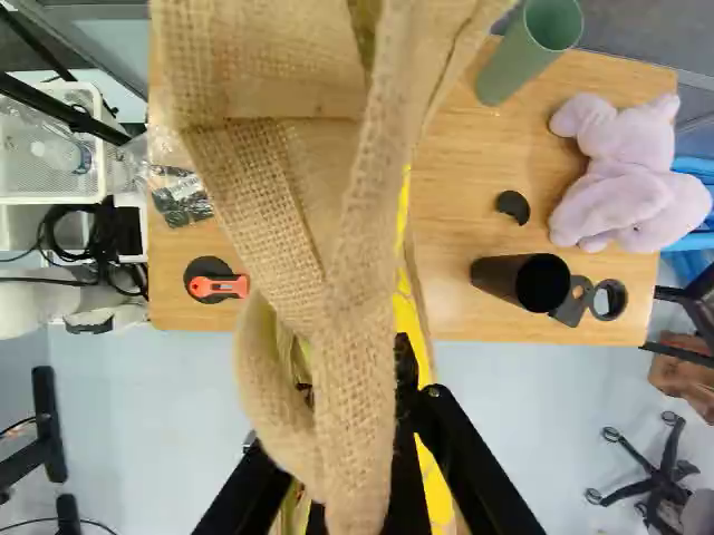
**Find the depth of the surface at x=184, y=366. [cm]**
121.3 cm

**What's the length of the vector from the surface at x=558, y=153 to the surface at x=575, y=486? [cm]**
180.6 cm

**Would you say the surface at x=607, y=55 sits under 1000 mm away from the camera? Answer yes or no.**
yes

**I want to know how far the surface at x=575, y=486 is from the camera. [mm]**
1414 mm

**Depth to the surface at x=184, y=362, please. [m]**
1.211 m

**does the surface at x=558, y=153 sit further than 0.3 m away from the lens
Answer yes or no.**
yes

